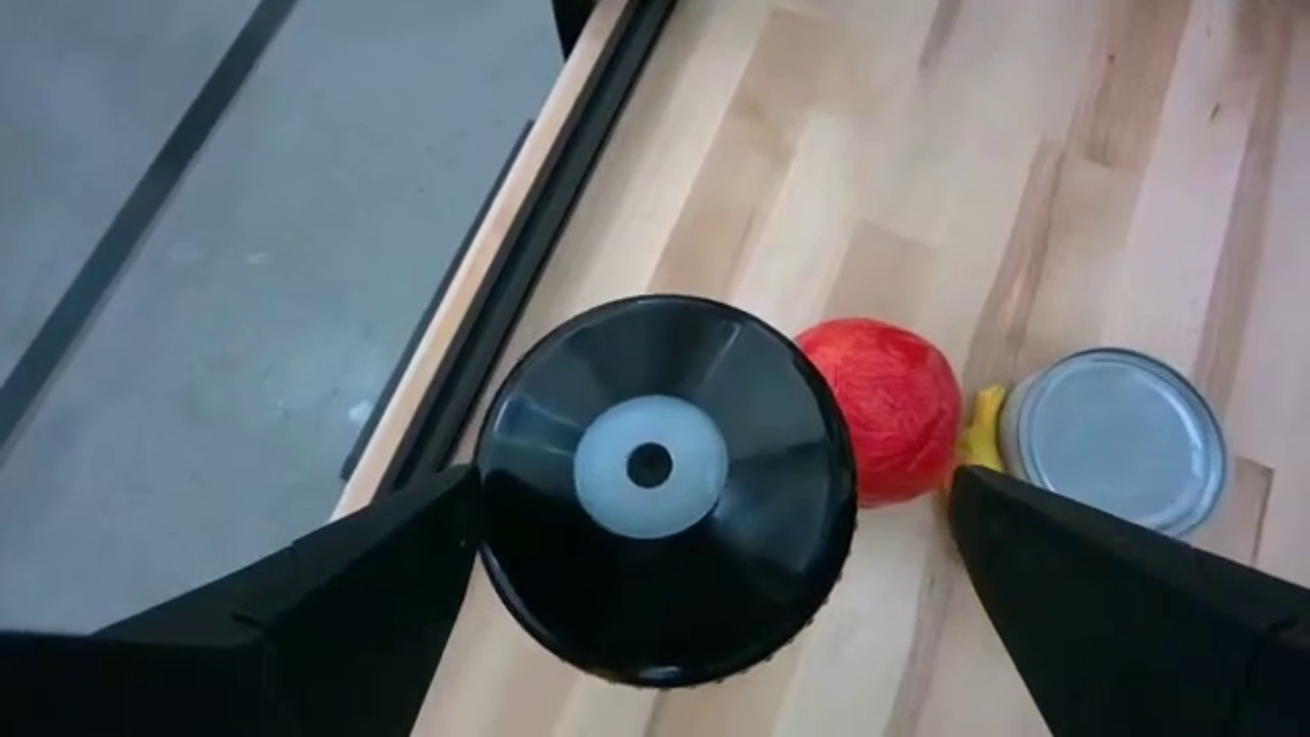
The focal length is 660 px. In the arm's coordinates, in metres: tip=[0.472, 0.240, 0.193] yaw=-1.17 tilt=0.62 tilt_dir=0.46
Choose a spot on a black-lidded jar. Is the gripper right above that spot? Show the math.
Black-lidded jar: pixel (666, 488)
Where the gripper would land: (722, 490)
Error right in the image ≈ -0.009 m
Error up in the image ≈ 0.001 m
Image right, in the arm's axes = (cos(yaw), sin(yaw)) = (cos(-1.17), sin(-1.17)) = (0.390, -0.921)
Image up, in the arm's axes = (-sin(yaw), cos(yaw)) = (0.921, 0.390)
Move = error right × image right + error up × image up = -0.009 × (0.390, -0.921) + 0.001 × (0.921, 0.390) = (-0.003, 0.009) m
Target = tip + move = (0.472, 0.240) + (-0.003, 0.009) = (0.469, 0.249) m
Length of the move = √((-0.003)² + 0.009²) = 0.009 m
Lined up (within 0.02 m)? 0.009 < 0.02, so yes
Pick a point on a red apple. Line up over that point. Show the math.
Red apple: pixel (889, 406)
Where the gripper would land: (722, 490)
Error right in the image ≈ 0.067 m
Error up in the image ≈ 0.043 m
Image right, in the arm's axes = (cos(yaw), sin(yaw)) = (cos(-1.17), sin(-1.17)) = (0.390, -0.921)
Image up, in the arm's axes = (-sin(yaw), cos(yaw)) = (0.921, 0.390)
Move = error right × image right + error up × image up = 0.067 × (0.390, -0.921) + 0.043 × (0.921, 0.390) = (0.066, -0.045) m
Target = tip + move = (0.472, 0.240) + (0.066, -0.045) = (0.538, 0.195) m
Length of the move = √(0.066² + (-0.045)²) = 0.080 m
Already lined up (within 0.02 m)? 0.080 ≥ 0.02, so no
